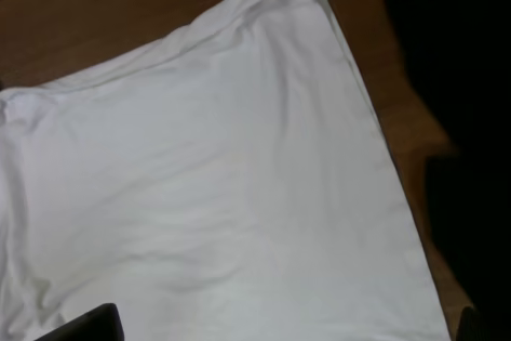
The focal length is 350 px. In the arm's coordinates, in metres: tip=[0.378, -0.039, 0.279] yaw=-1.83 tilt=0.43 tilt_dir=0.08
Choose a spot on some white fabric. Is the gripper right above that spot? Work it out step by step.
White fabric: pixel (178, 193)
Where the gripper would land: (338, 220)
Gap right in the picture ≈ -0.192 m
Gap up in the picture ≈ 0.028 m
Picture right, in the arm's axes = (cos(yaw), sin(yaw)) = (cos(-1.83), sin(-1.83)) = (-0.256, -0.967)
Picture up, in the arm's axes = (-sin(yaw), cos(yaw)) = (0.967, -0.256)
Move = gap right * picture right + gap up * picture up = -0.192 * (-0.256, -0.967) + 0.028 * (0.967, -0.256) = (0.076, 0.178) m
Goal = tip + move = (0.378, -0.039) + (0.076, 0.178) = (0.454, 0.139) m
Length of the move = sqrt(0.076^2 + 0.178^2) = 0.194 m
Lined up (within 0.02 m)? 0.194 >= 0.02, so no
